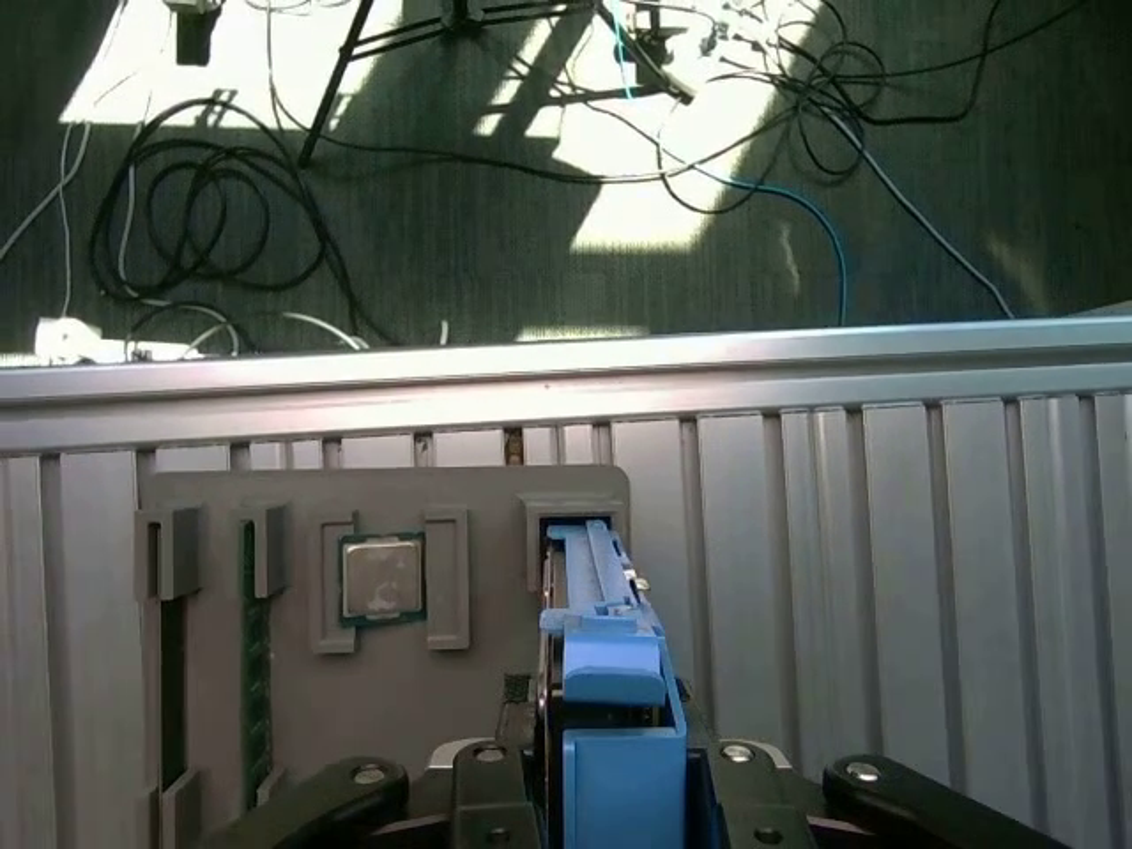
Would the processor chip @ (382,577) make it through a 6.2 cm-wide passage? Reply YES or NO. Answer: YES
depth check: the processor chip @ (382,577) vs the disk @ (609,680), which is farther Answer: the processor chip
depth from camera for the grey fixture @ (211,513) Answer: 29.3 cm
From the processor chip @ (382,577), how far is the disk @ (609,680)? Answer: 19.1 cm
